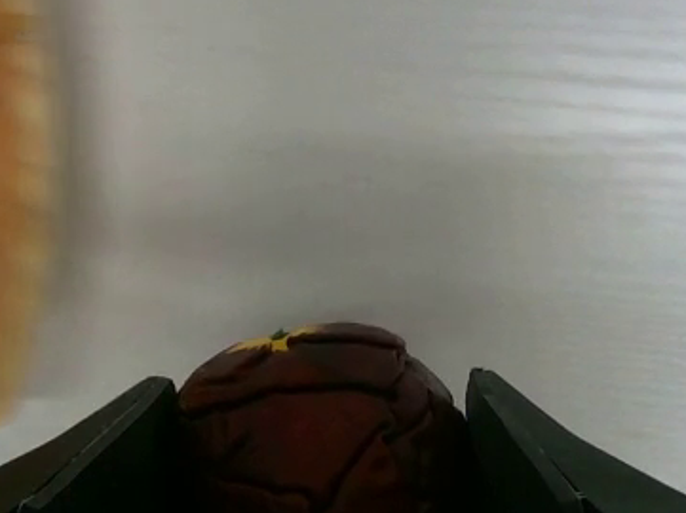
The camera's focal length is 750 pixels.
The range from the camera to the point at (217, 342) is 210 mm.
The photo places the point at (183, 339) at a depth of 212 mm.
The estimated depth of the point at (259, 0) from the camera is 195 mm.
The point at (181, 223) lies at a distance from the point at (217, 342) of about 35 mm.
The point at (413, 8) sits 185 mm from the camera.
